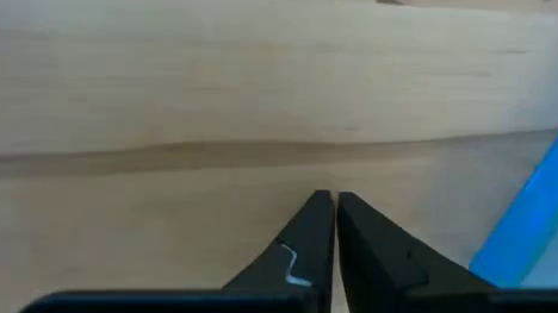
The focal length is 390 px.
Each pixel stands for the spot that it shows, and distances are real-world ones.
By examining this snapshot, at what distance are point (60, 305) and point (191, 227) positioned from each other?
6.0 centimetres

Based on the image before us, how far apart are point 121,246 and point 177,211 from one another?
0.015 meters

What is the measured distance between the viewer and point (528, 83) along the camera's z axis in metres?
0.104

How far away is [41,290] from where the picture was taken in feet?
0.304

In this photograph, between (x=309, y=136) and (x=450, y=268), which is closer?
(x=450, y=268)

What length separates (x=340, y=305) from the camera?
10.8 centimetres

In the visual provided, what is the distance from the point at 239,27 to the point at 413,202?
0.065 meters

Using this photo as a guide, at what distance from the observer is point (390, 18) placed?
0.309 feet

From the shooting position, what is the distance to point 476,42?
0.099 meters

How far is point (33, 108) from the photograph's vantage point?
0.085m

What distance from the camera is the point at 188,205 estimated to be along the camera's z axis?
0.095 meters

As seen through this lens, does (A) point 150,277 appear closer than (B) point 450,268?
No

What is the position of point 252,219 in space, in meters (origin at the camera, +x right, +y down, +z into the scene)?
(-0.007, 0.016, 0.098)

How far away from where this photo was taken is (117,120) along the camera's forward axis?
8.8 cm

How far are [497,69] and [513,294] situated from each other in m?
0.086

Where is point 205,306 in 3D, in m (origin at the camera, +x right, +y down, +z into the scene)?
(-0.006, 0.013, 0.035)

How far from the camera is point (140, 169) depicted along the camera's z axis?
0.091 meters

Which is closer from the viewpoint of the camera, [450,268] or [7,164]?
[450,268]

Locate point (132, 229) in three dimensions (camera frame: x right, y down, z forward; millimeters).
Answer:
(-34, 17, 94)

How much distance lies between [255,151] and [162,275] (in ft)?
0.125

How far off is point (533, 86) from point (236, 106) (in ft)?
0.275
